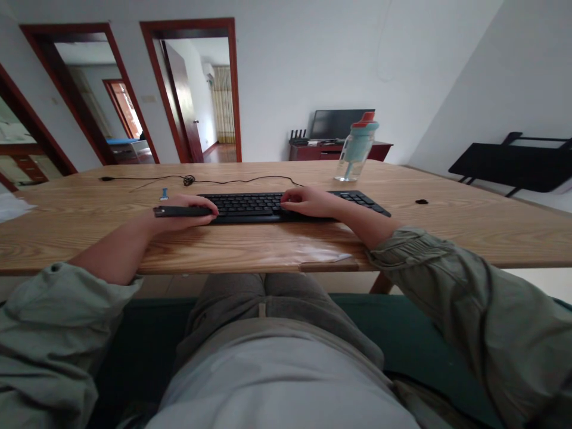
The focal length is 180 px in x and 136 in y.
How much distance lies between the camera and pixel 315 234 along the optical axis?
0.365m

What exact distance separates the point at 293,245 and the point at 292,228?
5.8 centimetres

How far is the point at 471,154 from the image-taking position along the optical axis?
2.312m

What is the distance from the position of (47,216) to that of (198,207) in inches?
15.29

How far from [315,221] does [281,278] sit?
33.7 centimetres

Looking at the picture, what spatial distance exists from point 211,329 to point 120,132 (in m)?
7.385

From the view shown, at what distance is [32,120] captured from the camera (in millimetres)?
1279

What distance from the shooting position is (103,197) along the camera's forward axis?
420mm

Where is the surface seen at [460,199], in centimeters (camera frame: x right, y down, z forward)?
(41.5, -4.8, 55.7)

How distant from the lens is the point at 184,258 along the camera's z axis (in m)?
0.264

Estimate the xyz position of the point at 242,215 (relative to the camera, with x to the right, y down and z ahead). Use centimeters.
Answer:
(-9.4, 0.3, 37.8)

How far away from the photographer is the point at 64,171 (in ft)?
5.820

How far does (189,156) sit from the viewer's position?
2.457 m

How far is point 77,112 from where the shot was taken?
66.04 inches

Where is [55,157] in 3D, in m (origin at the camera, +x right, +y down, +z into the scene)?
(-2.642, -0.884, 1.585)

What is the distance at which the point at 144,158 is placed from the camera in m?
3.988

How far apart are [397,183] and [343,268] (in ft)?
1.656

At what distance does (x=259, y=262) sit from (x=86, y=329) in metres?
0.228
